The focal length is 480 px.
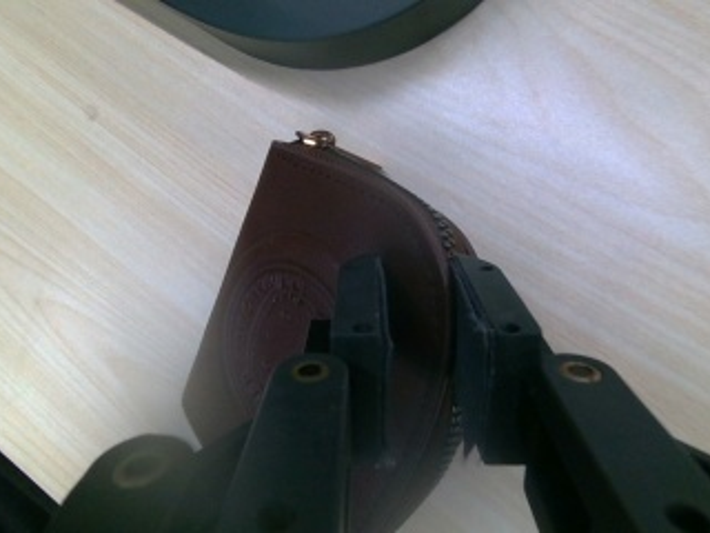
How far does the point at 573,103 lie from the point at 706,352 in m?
0.09

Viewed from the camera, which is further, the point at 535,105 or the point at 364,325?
the point at 535,105

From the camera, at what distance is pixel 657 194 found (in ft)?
0.47

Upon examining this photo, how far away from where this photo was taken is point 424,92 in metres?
0.16

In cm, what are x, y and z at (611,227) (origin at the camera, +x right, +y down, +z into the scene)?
(8.0, -1.2, 14.8)

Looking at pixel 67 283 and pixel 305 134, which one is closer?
pixel 305 134

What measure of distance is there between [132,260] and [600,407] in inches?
7.04

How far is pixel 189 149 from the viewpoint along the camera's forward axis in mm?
182

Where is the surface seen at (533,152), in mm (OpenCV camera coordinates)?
(57, -37, 152)

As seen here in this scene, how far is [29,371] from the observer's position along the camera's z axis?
21.1cm

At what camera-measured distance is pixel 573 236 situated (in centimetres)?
15.1

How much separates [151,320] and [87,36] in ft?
0.37

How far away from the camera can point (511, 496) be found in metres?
0.16

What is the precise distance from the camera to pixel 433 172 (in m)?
0.16

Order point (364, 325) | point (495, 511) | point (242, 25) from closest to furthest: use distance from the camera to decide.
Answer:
point (364, 325), point (242, 25), point (495, 511)

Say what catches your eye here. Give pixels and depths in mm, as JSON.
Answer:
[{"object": "brown leather pouch", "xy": [305, 300], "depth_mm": 134}, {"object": "desk", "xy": [58, 223], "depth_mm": 200}]

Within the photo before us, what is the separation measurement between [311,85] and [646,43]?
106 millimetres

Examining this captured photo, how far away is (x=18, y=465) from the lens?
21.6cm
